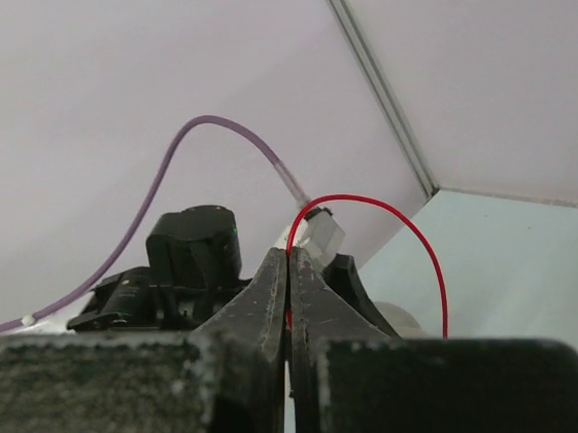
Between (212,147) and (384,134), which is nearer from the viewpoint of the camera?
(212,147)

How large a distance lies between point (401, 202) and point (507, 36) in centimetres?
45.8

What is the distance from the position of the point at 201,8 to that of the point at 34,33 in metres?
0.271

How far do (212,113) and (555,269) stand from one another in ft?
2.061

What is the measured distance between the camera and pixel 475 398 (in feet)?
0.104

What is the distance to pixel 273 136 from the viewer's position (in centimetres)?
87.4

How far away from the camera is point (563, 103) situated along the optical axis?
672 mm

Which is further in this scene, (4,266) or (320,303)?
(4,266)

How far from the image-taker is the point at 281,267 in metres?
0.122

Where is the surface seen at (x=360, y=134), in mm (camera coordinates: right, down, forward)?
(156, -181, 969)

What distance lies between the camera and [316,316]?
0.087 metres

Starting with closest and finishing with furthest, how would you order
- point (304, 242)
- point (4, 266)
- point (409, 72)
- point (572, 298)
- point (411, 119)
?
point (304, 242) < point (572, 298) < point (4, 266) < point (409, 72) < point (411, 119)

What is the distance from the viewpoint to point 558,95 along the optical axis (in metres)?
0.668

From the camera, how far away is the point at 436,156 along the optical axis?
3.221 feet

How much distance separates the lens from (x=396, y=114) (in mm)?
978

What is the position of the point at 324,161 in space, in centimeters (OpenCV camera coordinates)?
(7.4, -11.6, 93.7)

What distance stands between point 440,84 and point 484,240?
0.998 ft

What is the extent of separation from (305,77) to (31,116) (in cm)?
49.5

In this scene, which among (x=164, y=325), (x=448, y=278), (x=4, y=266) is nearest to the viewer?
(x=164, y=325)

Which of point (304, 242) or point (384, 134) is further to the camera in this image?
point (384, 134)

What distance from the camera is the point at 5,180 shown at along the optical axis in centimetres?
68.1

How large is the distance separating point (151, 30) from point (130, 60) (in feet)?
0.208

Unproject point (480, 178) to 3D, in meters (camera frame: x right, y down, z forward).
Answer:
(0.400, -0.080, 0.920)
